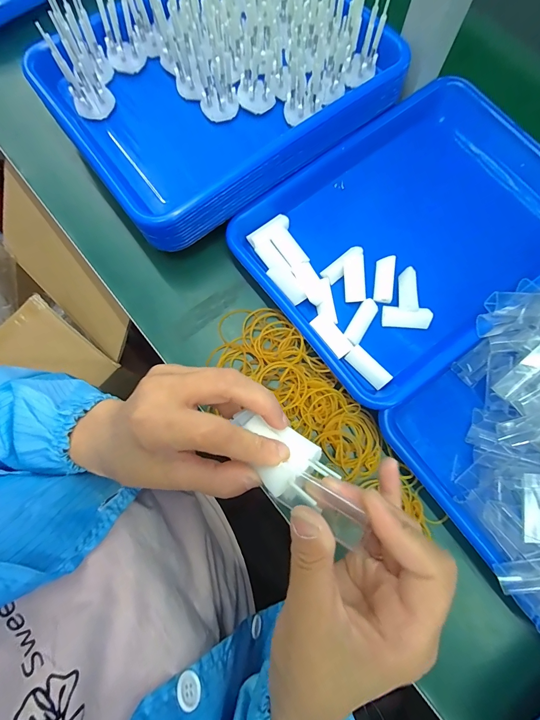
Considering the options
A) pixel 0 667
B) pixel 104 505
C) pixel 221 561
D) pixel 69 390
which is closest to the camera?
pixel 0 667

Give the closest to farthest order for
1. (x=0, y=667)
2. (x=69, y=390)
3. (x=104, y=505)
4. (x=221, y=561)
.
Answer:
(x=0, y=667) → (x=104, y=505) → (x=69, y=390) → (x=221, y=561)

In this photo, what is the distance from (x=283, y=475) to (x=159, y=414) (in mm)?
77

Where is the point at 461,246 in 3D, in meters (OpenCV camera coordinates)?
(0.241, -0.144, 0.416)

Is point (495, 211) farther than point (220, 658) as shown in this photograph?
Yes

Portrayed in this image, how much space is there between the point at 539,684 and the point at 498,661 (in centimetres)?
2.9

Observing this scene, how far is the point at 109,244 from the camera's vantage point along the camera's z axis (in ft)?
1.215

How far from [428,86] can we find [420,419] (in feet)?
1.225

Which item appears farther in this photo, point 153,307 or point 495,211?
point 495,211

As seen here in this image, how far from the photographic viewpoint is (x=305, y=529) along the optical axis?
0.155 m

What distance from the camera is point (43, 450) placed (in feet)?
0.782

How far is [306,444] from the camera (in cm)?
20.5

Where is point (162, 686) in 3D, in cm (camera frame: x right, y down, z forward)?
(-6.8, 20.7, 20.9)

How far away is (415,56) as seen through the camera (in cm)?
34.6

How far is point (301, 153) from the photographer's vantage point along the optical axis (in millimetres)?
334

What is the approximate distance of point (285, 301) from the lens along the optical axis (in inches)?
12.72

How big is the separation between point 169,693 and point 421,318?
353 millimetres

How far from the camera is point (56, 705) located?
0.169m

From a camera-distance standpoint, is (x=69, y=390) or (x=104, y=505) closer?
(x=104, y=505)

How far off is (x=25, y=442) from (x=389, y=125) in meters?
0.465

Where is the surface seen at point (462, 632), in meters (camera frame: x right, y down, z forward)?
(0.177, 0.251, 0.304)

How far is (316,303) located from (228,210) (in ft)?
0.426

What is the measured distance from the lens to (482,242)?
16.10 inches
